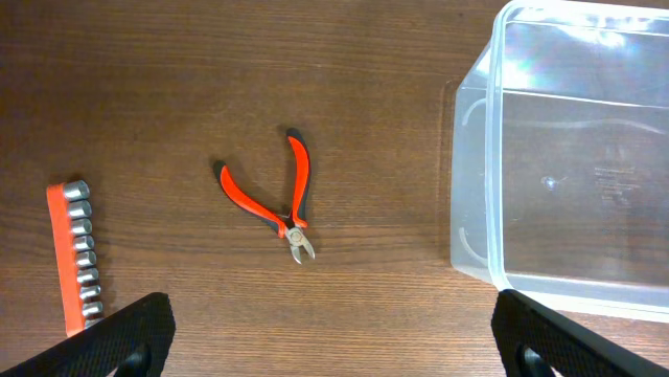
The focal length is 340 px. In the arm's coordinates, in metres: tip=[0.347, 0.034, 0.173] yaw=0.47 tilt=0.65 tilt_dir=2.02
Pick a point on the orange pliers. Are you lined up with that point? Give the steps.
Orange pliers: pixel (289, 228)
Spot straight below the gripper: (331, 274)
Offset right in the image: about -0.034 m
Offset up in the image: about 0.036 m
Image right, in the arm's axes = (cos(yaw), sin(yaw)) = (cos(0.47), sin(0.47)) = (0.892, 0.453)
Image up, in the arm's axes = (-sin(yaw), cos(yaw)) = (-0.453, 0.892)
Move = offset right * image right + offset up * image up = -0.034 * (0.892, 0.453) + 0.036 * (-0.453, 0.892) = (-0.047, 0.017) m
Target = tip + move = (0.347, 0.034) + (-0.047, 0.017) = (0.300, 0.051) m
Distance to move = sqrt((-0.047)^2 + 0.017^2) = 0.050 m
Lined up (within 0.02 m)? 0.050 >= 0.02, so no
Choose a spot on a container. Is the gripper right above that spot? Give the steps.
Container: pixel (560, 172)
Spot straight below the gripper: (331, 274)
Offset right in the image: about 0.199 m
Offset up in the image: about 0.087 m
Image right, in the arm's axes = (cos(yaw), sin(yaw)) = (cos(0.47), sin(0.47)) = (0.892, 0.453)
Image up, in the arm's axes = (-sin(yaw), cos(yaw)) = (-0.453, 0.892)
Move = offset right * image right + offset up * image up = 0.199 * (0.892, 0.453) + 0.087 * (-0.453, 0.892) = (0.138, 0.168) m
Target = tip + move = (0.347, 0.034) + (0.138, 0.168) = (0.485, 0.202) m
Distance to move = sqrt(0.138^2 + 0.168^2) = 0.217 m
Lined up (within 0.02 m)? 0.217 >= 0.02, so no
